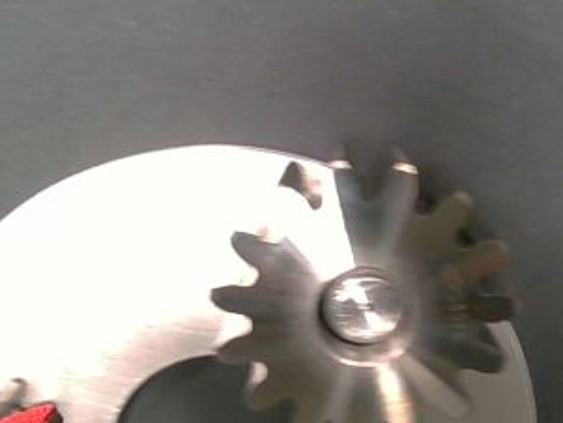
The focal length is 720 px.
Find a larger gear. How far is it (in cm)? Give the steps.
Location: (361, 307)
Endpoints: (219, 306), (513, 306)
Span in the image = 513 - 219 = 294 px
True span ≈ 4.6 cm
Distance = focal length × true span / span in the image = 720 × 4.6 / 294 = 11.3 cm
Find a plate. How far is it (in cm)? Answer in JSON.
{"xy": [83, 270], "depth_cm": 14.3}
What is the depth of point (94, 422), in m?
0.152
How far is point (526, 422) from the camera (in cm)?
15.9
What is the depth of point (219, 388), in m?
0.158
